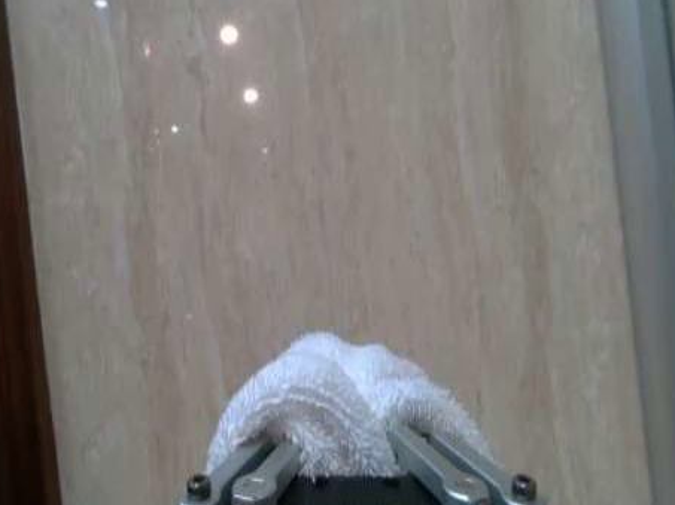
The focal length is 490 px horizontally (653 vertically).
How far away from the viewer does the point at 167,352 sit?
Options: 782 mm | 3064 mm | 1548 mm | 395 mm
395 mm

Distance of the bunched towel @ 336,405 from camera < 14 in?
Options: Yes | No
Yes

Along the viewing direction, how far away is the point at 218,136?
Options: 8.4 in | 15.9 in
15.9 in

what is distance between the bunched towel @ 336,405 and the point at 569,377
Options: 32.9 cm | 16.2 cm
32.9 cm

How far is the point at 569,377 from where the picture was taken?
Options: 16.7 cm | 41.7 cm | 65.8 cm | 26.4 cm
41.7 cm

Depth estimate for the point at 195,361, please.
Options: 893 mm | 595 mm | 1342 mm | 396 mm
396 mm

